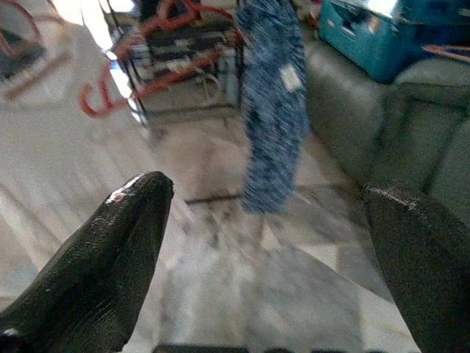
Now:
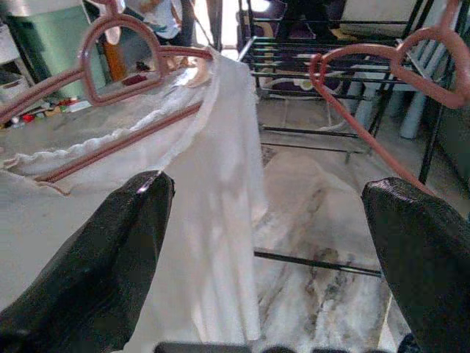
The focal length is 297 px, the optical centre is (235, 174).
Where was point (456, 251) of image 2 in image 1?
on the gripper
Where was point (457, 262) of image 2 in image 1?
on the gripper
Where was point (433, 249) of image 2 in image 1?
on the gripper
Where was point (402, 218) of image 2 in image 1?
on the gripper
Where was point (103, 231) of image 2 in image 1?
on the gripper
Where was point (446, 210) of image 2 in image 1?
on the gripper
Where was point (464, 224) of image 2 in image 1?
on the gripper
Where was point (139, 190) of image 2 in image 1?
on the gripper
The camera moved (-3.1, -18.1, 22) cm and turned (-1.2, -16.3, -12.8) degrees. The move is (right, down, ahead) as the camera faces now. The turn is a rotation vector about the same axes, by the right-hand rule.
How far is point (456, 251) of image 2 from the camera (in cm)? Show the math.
Same point in image 1: it moves with the camera, so can't triangulate
Depth ≈ 6.2 cm
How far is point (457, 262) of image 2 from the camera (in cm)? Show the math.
Same point in image 1: it moves with the camera, so can't triangulate
Depth ≈ 6.2 cm
